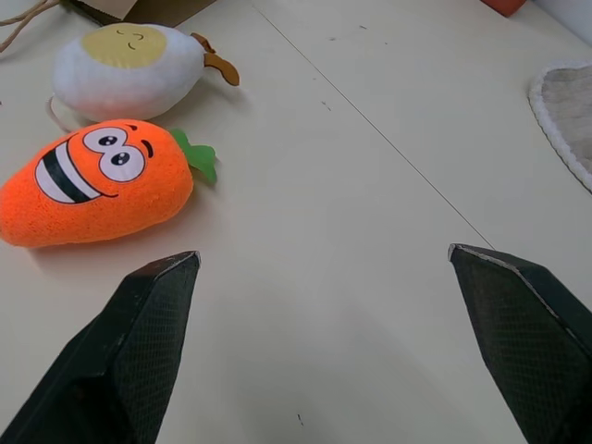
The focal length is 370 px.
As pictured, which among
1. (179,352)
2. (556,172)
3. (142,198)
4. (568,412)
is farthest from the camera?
(556,172)

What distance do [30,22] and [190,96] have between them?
13.5 cm

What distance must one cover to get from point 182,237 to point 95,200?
0.182 ft

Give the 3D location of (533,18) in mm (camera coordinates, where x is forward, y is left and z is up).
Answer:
(446, -298, 252)

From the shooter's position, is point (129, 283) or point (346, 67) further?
point (346, 67)

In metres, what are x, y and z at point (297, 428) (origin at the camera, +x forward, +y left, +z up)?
(0.172, -0.003, -0.098)

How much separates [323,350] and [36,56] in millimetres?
278

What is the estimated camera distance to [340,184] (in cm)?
26.2

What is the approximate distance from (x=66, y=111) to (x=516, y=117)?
378 millimetres

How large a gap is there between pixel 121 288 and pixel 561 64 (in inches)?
17.87

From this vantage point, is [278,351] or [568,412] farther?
[278,351]

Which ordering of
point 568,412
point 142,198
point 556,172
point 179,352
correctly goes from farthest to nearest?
point 556,172
point 142,198
point 179,352
point 568,412

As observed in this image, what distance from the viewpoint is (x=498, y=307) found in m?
0.079

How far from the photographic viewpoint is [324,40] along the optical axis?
1.093ft

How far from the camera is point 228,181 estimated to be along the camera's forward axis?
0.240 metres

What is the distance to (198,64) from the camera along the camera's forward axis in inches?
9.50

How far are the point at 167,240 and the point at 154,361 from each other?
0.150 meters

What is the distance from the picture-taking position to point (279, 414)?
0.171 m

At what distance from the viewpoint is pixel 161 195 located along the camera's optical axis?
0.187m

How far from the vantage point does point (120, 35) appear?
223 millimetres

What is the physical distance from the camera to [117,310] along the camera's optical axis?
0.066 meters

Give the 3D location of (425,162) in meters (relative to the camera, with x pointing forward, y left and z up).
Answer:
(0.289, -0.107, 0.047)
